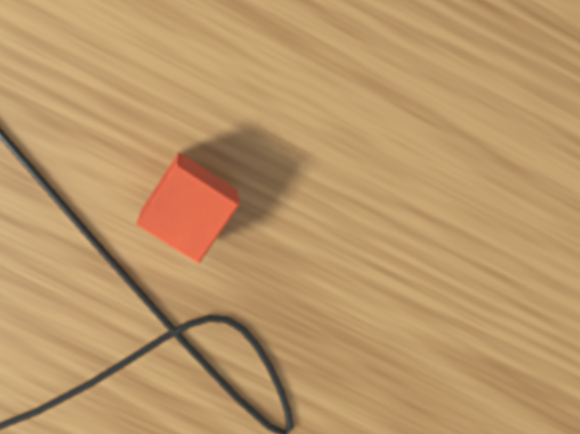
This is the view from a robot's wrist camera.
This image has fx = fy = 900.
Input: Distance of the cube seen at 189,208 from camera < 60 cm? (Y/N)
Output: Y
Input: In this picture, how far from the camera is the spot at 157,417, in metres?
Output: Maybe 0.443 m.
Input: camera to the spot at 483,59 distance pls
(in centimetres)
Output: Close to 41.9 cm.
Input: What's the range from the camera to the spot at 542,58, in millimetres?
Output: The spot at 542,58 sits about 422 mm away.
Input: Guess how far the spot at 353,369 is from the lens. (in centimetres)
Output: 44.7 cm.
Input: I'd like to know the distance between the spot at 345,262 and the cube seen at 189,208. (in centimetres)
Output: roughly 8.8 cm
